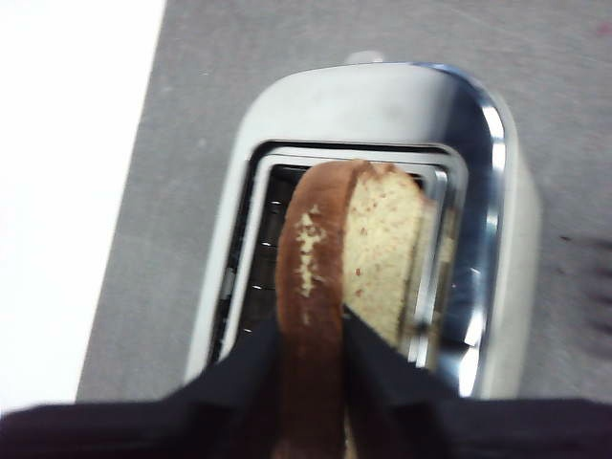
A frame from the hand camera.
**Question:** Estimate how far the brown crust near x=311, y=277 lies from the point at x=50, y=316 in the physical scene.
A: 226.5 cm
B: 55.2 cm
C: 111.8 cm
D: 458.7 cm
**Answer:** B: 55.2 cm

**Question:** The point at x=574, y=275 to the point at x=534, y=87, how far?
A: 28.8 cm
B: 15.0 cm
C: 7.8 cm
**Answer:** B: 15.0 cm

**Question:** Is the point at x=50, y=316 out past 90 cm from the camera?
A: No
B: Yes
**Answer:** A: No

